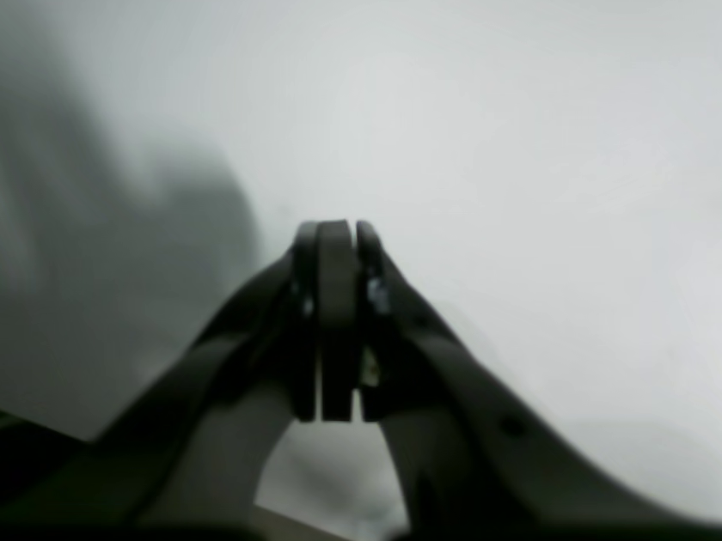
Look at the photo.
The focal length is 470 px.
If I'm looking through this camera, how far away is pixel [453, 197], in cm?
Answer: Approximately 17.0 centimetres.
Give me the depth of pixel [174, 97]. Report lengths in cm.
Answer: Approximately 20.3 centimetres.
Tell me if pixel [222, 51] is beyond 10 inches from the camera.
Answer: No.
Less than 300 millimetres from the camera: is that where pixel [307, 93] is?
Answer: Yes.
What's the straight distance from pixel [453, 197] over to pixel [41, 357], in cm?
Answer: Approximately 21.8 centimetres.
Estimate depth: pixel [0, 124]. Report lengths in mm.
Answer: Approximately 236 millimetres.
